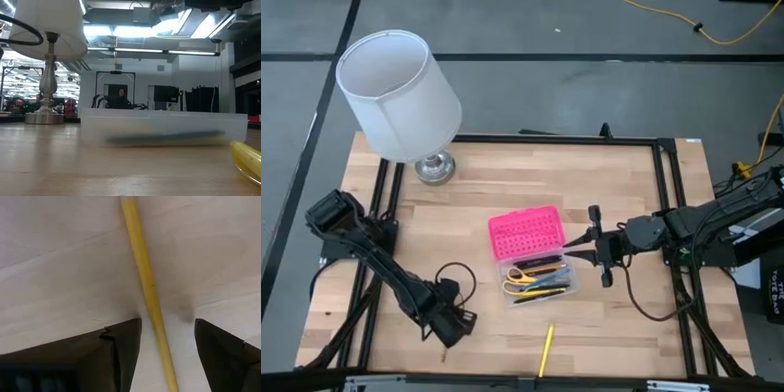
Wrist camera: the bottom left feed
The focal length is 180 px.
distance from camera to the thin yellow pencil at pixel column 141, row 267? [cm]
~8.9 centimeters

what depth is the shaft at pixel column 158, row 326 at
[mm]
~101 millimeters

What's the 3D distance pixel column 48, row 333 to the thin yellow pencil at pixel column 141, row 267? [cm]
~6.2 centimeters

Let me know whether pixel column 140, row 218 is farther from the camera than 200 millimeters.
No

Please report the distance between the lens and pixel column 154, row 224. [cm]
~8.2 centimeters

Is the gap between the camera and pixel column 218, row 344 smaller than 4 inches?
Yes

